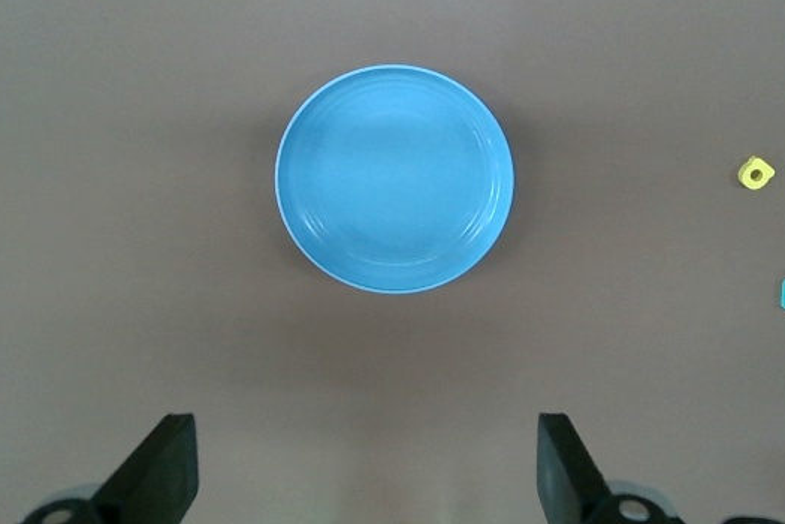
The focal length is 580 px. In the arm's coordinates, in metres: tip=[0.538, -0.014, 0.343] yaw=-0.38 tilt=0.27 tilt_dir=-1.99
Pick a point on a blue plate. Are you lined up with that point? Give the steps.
Blue plate: pixel (395, 169)
Spot straight below the gripper: (396, 137)
Offset right in the image: about -0.002 m
Offset up in the image: about -0.028 m
Image right, in the arm's axes = (cos(yaw), sin(yaw)) = (cos(-0.38), sin(-0.38)) = (0.929, -0.371)
Image up, in the arm's axes = (-sin(yaw), cos(yaw)) = (0.371, 0.929)
Move = offset right * image right + offset up * image up = -0.002 * (0.929, -0.371) + (-0.028) * (0.371, 0.929) = (-0.012, -0.025) m
Goal = tip + move = (0.538, -0.014) + (-0.012, -0.025) = (0.526, -0.039) m
Length of the move = sqrt((-0.012)^2 + (-0.025)^2) = 0.028 m
Lined up (within 0.02 m)? 0.028 >= 0.02, so no
